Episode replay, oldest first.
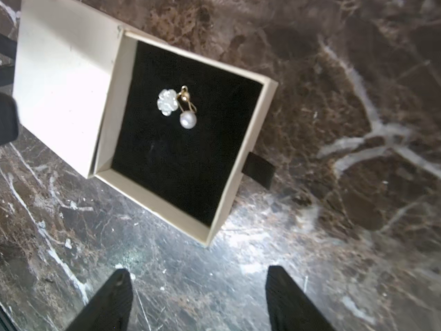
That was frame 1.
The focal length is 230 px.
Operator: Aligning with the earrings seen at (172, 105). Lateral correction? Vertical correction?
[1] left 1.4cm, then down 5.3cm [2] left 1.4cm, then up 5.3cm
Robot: 2
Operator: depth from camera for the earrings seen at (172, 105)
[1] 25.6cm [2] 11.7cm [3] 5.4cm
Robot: 2
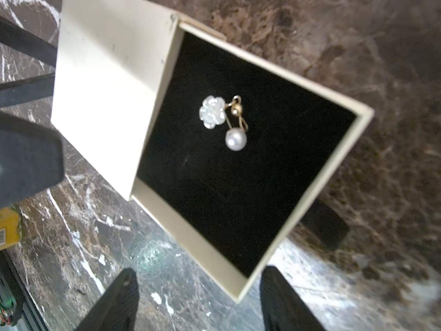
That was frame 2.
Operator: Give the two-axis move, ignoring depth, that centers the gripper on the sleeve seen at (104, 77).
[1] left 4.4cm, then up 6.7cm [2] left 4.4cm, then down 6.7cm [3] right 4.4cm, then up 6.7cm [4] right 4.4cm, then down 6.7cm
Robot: 1
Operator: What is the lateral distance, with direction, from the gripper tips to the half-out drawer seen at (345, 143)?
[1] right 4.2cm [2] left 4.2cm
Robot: 1
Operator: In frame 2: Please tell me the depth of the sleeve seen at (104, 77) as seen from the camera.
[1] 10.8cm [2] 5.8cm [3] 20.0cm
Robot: 1
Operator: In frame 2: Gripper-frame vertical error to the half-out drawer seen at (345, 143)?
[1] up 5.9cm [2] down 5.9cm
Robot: 1
